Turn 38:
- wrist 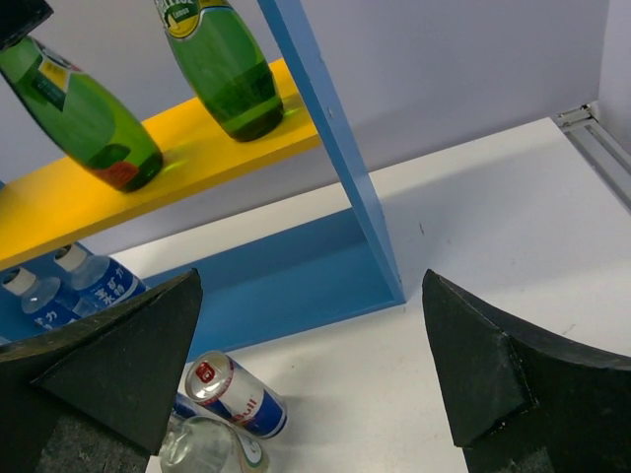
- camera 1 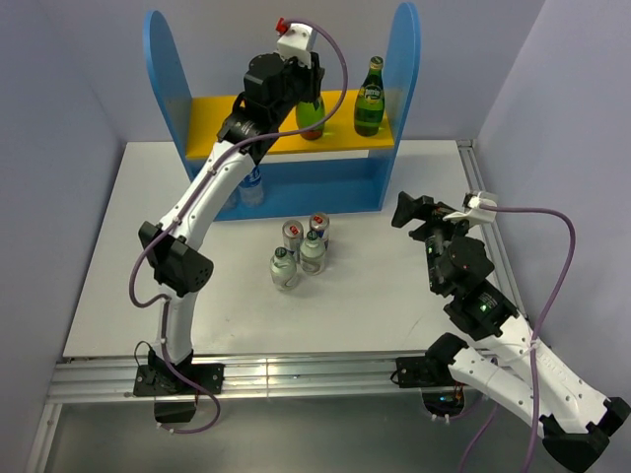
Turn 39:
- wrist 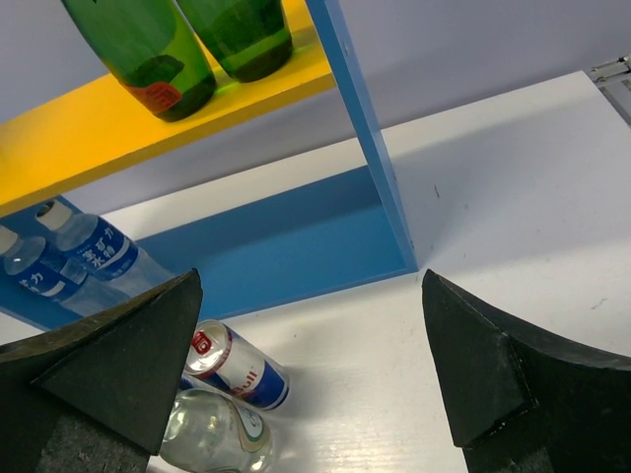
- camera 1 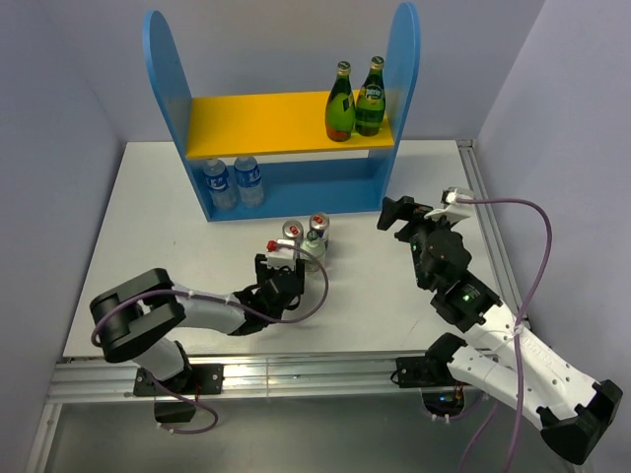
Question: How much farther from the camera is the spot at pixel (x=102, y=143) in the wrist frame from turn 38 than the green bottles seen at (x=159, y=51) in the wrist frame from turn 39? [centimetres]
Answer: 6.8 centimetres

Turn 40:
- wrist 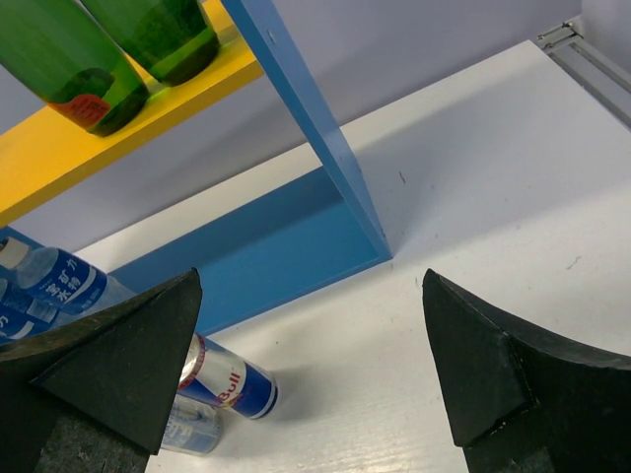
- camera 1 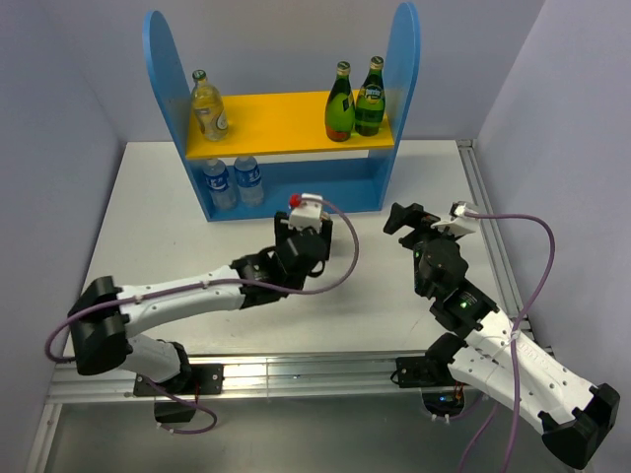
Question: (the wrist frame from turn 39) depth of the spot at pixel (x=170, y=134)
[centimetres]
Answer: 30.4 centimetres

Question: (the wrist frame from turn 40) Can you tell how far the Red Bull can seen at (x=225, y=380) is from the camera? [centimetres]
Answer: 35.0 centimetres

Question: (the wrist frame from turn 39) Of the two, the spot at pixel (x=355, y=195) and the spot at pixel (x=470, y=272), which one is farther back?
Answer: the spot at pixel (x=355, y=195)

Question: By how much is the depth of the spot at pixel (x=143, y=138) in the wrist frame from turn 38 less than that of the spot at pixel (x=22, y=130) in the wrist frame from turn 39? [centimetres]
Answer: 8.8 centimetres

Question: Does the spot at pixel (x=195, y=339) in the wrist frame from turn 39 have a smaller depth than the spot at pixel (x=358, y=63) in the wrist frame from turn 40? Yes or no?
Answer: yes

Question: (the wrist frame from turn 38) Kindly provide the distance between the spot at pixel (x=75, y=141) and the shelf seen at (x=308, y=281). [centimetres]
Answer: 34.7 centimetres

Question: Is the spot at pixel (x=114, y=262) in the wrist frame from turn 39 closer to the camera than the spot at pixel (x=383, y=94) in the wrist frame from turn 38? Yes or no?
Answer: yes

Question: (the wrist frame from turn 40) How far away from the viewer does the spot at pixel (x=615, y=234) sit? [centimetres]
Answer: 36.6 centimetres

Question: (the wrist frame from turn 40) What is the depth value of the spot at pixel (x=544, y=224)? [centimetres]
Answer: 40.1 centimetres

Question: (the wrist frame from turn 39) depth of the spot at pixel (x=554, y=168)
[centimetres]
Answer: 48.5 centimetres

